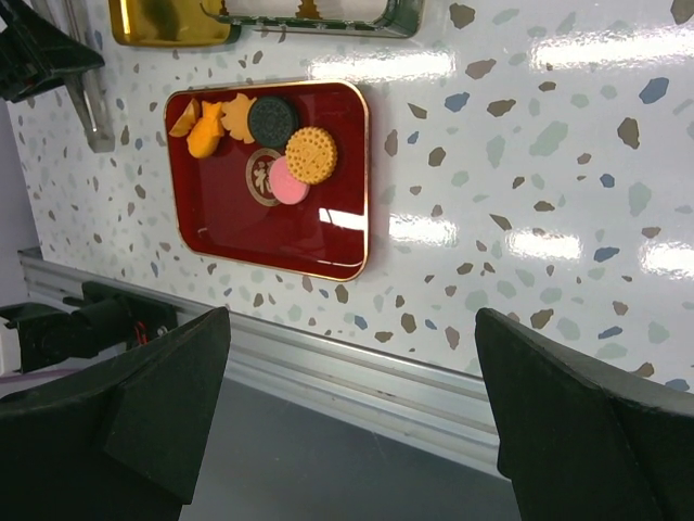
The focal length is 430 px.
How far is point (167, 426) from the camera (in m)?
0.101
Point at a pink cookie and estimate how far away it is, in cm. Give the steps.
Pixel: (290, 190)
Opposite edges: (271, 165), (299, 201)
Apparent size = √((299 − 271)² + (201 − 165)²) = 46 px
Actual size ≈ 4.4 cm
Distance = focal length × actual size ÷ apparent size = 430 × 4.4 ÷ 46 = 41.1 cm
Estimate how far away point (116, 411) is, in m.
0.079
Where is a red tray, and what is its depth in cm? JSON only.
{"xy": [232, 219], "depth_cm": 45.3}
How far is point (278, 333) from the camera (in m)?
0.464
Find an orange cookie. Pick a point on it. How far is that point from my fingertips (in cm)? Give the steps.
Where the fingertips would meet: pixel (351, 318), depth ≈ 14.9 cm
Orange cookie: pixel (311, 149), depth ≈ 36.3 cm
Ahead = object depth − fingertip depth = 36.3 − 14.9 = 21.4 cm
Right of the fingertips ≈ -3.6 cm
Down from the fingertips ≈ -11.8 cm
Distance = √(ahead² + right² + down²) = √(21.4² + (-3.6)² + (-11.8)²) = 24.7 cm
